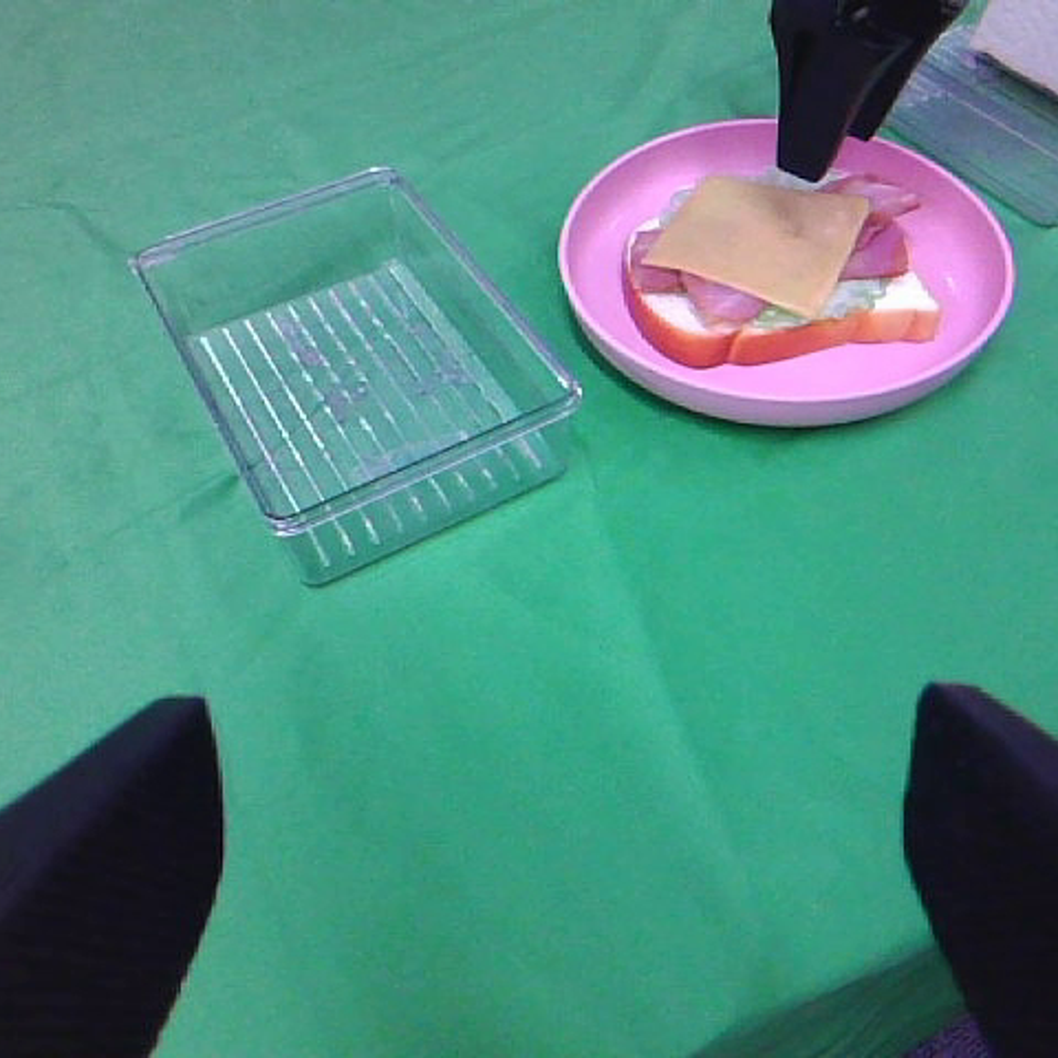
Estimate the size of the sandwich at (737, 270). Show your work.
True size ~ 13.3 cm
Opposite edges: (623, 276), (910, 262)
Size in pixels = sqrt((910 - 623)**2 + (276 - 262)**2) = 287 px
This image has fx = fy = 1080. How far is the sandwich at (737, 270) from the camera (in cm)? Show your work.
Distance = focal length * true size / size in pixels = 1080 * 13.3 / 287 = 50.0 cm
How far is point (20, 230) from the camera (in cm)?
59.6
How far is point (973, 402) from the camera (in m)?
0.490
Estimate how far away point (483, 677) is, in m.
0.406
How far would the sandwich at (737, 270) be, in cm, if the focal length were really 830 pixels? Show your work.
Distance = focal length * true size / size in pixels = 830 * 13.3 / 287 = 38.5 cm
